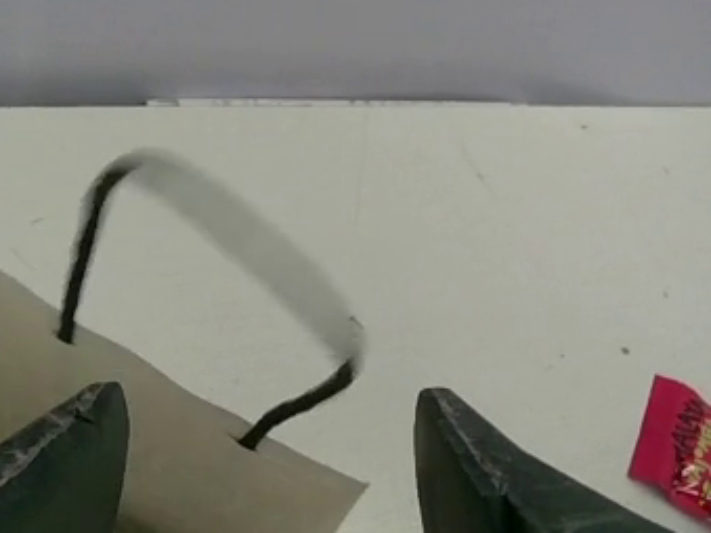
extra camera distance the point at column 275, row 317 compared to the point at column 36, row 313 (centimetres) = 28.0
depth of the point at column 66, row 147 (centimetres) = 49.6
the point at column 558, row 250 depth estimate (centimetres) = 61.5
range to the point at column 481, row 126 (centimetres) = 65.2
